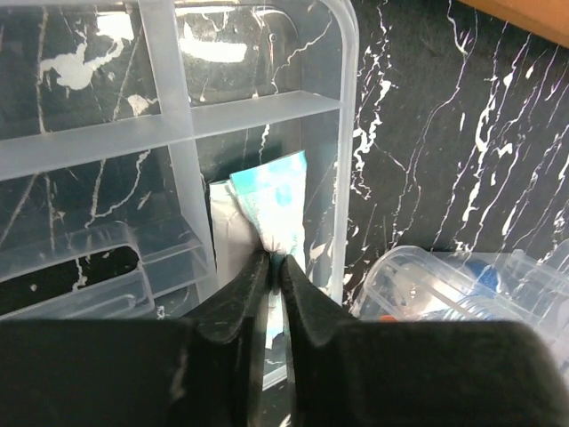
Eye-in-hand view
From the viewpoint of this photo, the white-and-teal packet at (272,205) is 12.8 cm away.
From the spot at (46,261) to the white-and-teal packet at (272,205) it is 7.6 cm.
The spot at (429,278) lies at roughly 19.2 cm from the camera.
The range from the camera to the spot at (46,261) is 11.0 cm.
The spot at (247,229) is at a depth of 13.2 cm.
